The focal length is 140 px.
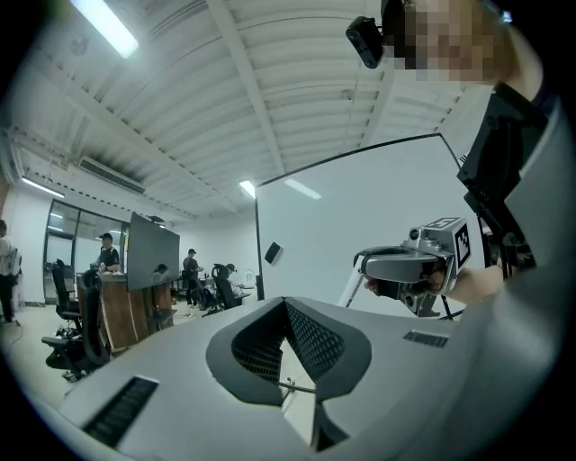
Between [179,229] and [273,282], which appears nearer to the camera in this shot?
[273,282]

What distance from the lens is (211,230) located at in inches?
164.50

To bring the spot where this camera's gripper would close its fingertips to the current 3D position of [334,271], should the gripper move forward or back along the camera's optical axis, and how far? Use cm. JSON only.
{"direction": "forward", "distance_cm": 48.3}

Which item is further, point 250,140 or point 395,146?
point 250,140

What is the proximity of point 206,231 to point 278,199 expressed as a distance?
4296mm

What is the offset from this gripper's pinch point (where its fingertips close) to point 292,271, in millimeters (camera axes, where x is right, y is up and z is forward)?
(30, -176, 571)

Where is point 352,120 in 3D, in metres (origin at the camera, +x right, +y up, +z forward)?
(0.981, 1.573, 1.572)

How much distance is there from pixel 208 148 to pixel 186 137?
1.242 feet

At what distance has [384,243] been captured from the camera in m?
0.515

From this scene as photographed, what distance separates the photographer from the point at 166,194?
279.2 centimetres

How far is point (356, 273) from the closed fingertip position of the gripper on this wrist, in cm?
9.7

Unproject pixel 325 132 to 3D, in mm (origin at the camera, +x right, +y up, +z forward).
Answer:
(622, 1477, 1831)

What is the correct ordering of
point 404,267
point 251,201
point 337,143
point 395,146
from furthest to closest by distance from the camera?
point 251,201
point 337,143
point 395,146
point 404,267

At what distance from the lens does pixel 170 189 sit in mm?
2620

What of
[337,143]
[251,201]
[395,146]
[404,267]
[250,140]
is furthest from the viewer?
[251,201]

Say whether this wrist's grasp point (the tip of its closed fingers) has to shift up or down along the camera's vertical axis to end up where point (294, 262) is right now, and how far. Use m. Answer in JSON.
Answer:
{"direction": "down", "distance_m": 0.129}

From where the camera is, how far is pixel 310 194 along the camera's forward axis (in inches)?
27.81

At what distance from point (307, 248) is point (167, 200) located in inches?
165.97

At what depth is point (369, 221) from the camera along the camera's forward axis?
1.833ft

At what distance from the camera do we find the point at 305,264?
65.9 centimetres

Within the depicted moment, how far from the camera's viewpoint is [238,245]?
3.895 m

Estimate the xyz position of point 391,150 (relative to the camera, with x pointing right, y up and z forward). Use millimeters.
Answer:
(544, 394, 542)

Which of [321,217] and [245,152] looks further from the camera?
[245,152]

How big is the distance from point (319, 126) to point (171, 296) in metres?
5.974

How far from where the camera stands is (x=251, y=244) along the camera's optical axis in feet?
12.597

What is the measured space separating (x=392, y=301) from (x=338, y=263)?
0.301 meters

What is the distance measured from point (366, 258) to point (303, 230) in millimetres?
541
